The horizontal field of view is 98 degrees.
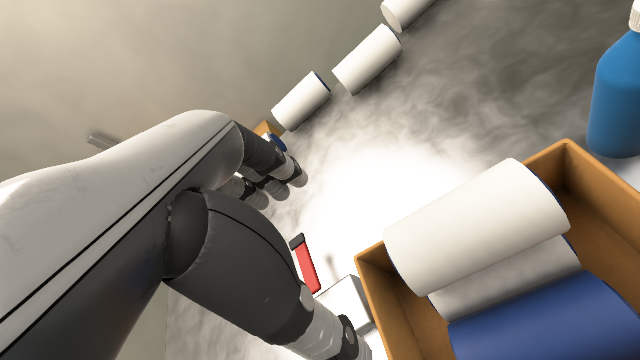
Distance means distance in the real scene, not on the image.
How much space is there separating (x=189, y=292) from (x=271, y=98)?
72.26 inches

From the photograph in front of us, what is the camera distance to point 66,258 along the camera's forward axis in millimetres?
63

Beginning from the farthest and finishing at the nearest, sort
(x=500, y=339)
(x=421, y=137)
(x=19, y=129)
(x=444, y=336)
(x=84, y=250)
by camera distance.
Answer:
(x=19, y=129)
(x=421, y=137)
(x=444, y=336)
(x=500, y=339)
(x=84, y=250)

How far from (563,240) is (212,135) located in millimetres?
365

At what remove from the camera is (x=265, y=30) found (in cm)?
154.0

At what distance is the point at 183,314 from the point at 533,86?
3.195 feet

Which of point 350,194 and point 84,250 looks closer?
point 84,250

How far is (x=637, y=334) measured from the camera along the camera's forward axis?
24.5cm

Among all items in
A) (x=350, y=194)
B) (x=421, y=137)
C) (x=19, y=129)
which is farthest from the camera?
(x=19, y=129)

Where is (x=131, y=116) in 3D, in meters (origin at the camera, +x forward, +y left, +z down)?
(1.617, 1.092, -0.368)

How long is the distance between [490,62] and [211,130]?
0.61 m

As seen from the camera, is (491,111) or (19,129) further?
(19,129)

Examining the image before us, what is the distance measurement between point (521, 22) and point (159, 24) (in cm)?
151.1

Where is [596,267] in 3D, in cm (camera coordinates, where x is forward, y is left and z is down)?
(33.7, -33.4, 10.6)

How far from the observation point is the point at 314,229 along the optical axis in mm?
634

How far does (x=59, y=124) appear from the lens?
5.000 ft

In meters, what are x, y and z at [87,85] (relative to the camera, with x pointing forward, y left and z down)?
(1.444, 1.204, -0.489)

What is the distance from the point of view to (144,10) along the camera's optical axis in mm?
1316

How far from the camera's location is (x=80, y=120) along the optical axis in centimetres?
154.4

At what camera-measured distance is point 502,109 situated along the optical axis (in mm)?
496

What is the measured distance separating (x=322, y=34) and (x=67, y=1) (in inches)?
47.22

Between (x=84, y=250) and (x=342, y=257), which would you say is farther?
(x=342, y=257)

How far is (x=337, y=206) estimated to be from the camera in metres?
0.62
